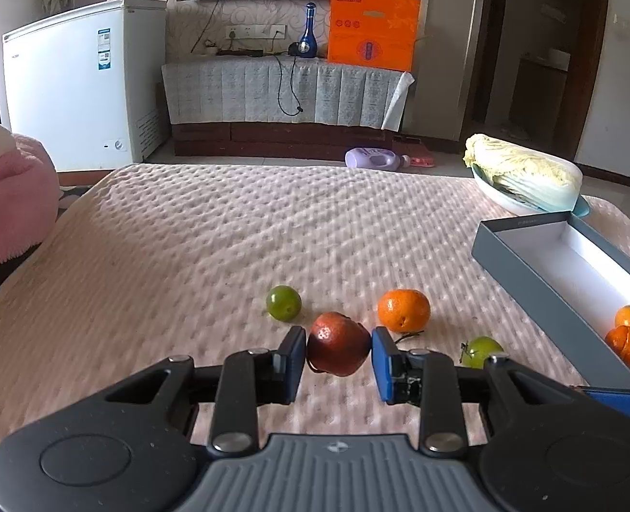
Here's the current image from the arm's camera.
1. Which is at less depth: the point at (72, 279) or the dark red fruit at (339, 345)?
Options: the point at (72, 279) | the dark red fruit at (339, 345)
the dark red fruit at (339, 345)
2. depth from camera for the pink quilted table cover at (196, 238)
Options: 0.18 metres | 0.09 metres | 0.36 metres | 0.05 metres
0.36 metres
3. Looking at this photo, what's the depth of the point at (197, 318)?
Options: 0.27 metres | 0.13 metres
0.27 metres
